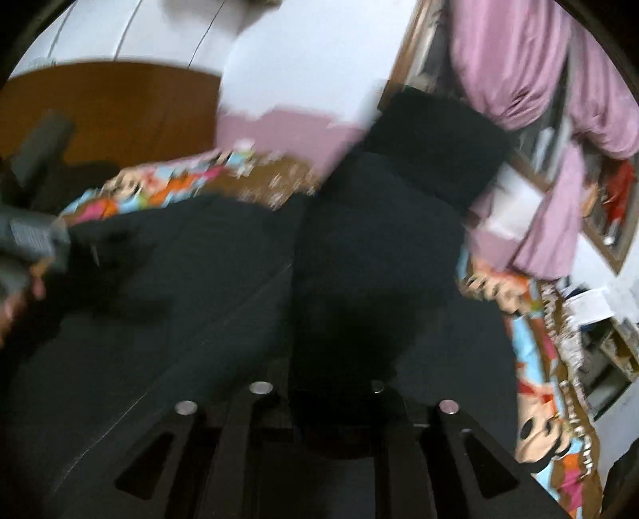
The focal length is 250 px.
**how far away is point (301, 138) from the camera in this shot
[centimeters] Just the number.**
105.0

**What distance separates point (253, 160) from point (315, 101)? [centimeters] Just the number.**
45.5

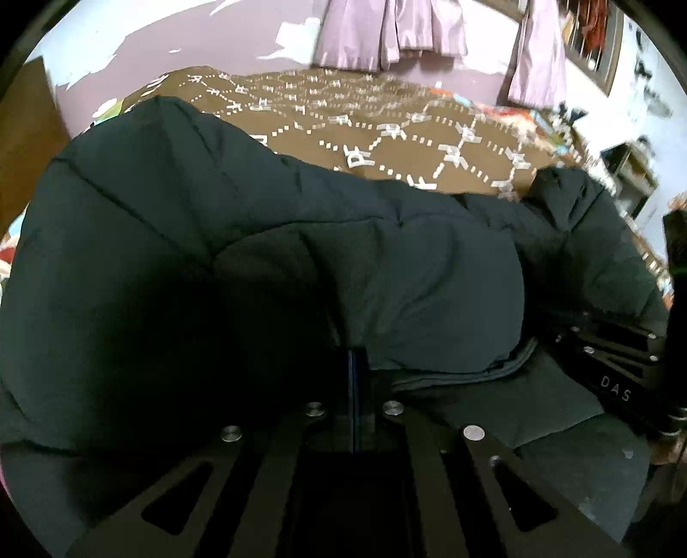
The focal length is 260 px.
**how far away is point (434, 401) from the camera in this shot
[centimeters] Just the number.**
11.2

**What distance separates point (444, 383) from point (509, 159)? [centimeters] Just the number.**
27.2

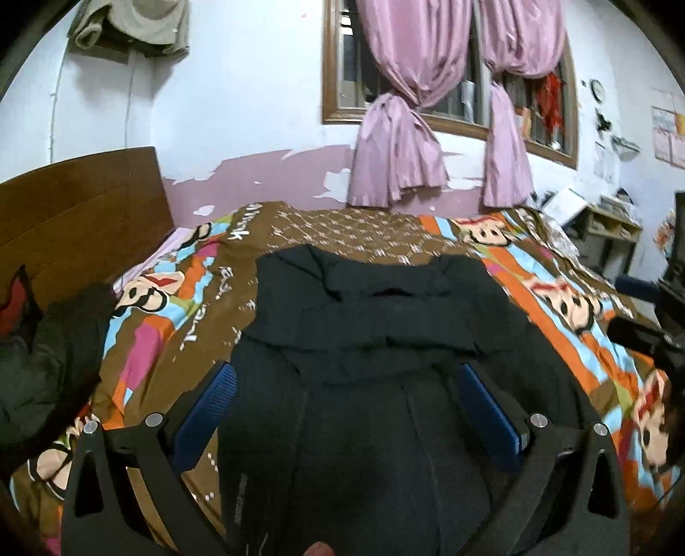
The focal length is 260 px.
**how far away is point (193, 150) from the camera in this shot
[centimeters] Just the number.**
100.8

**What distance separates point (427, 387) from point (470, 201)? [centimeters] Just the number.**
128.7

